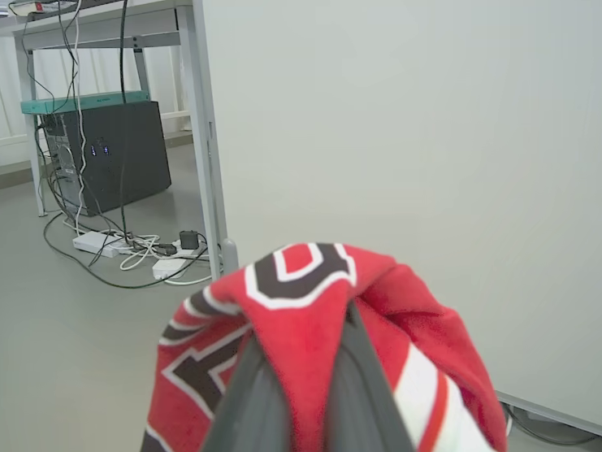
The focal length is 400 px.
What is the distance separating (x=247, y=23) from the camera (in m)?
0.721

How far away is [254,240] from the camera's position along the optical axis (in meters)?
0.897

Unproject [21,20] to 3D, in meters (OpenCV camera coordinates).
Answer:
(-1.001, -0.734, 1.438)

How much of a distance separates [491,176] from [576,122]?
12.3 cm

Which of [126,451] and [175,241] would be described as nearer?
[126,451]

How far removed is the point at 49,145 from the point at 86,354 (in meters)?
1.258

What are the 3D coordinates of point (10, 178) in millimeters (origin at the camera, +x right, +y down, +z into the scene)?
(-1860, -302, 2553)

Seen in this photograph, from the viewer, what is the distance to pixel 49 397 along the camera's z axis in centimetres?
81.7

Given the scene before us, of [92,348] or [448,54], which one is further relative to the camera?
[92,348]

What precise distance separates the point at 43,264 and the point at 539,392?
1.544 m

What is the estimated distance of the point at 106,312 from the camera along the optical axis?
111.1cm

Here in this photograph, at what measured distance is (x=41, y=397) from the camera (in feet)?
2.684

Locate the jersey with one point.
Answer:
[299,280]

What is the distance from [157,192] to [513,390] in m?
2.061

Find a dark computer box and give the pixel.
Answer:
(108, 158)

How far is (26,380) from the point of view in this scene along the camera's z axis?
868 mm

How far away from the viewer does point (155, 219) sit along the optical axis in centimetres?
187.1

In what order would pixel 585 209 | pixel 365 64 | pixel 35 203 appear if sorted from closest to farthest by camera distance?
pixel 585 209 → pixel 365 64 → pixel 35 203

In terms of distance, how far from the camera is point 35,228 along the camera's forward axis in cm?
178.3
